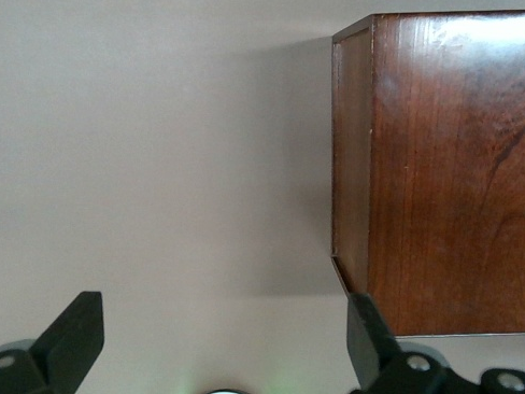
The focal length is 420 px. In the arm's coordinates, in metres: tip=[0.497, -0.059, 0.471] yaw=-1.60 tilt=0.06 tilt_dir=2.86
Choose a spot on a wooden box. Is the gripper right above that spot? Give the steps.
Wooden box: pixel (464, 109)
Spot straight below the gripper: (248, 153)
Gap right in the picture ≈ 0.220 m
Gap up in the picture ≈ 0.070 m
Picture right, in the arm's axes = (cos(yaw), sin(yaw)) = (cos(-1.60), sin(-1.60)) = (-0.029, -1.000)
Picture up, in the arm's axes = (-sin(yaw), cos(yaw)) = (1.000, -0.029)
Move = gap right · picture right + gap up · picture up = 0.220 · (-0.029, -1.000) + 0.070 · (1.000, -0.029) = (0.064, -0.222) m
New position = tip + move = (0.497, -0.059) + (0.064, -0.222) = (0.561, -0.281) m
Length of the move = √(0.064² + (-0.222)²) = 0.231 m
Lined up (within 0.02 m)? 0.231 ≥ 0.02, so no
